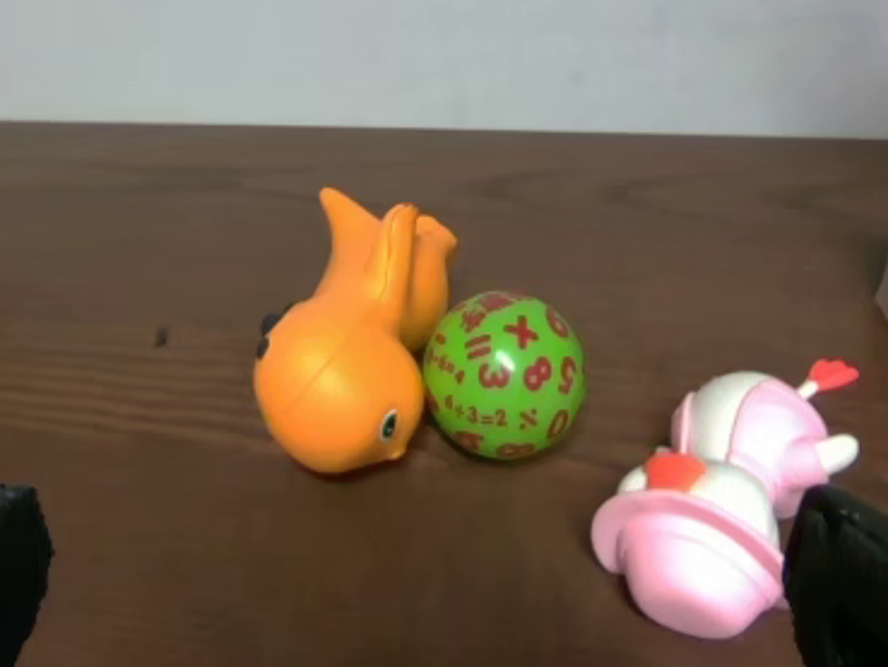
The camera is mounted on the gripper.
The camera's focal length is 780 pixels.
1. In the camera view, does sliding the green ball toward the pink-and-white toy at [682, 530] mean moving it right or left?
Right
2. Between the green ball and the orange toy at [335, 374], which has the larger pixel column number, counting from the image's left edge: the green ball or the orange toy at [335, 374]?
The green ball
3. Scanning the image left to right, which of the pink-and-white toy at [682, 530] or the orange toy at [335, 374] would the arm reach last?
The pink-and-white toy
